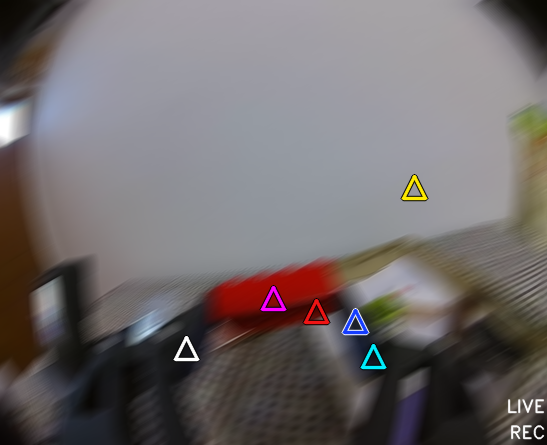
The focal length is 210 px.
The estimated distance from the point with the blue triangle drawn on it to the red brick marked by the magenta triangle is 42mm.
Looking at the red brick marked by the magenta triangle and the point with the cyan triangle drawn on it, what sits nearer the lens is the point with the cyan triangle drawn on it.
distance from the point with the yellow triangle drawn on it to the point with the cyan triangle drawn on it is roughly 344mm
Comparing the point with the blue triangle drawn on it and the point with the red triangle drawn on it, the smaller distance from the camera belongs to the point with the blue triangle drawn on it.
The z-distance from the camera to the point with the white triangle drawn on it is 70mm.
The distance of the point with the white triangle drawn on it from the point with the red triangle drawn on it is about 69mm.
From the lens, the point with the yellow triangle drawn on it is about 306mm away.
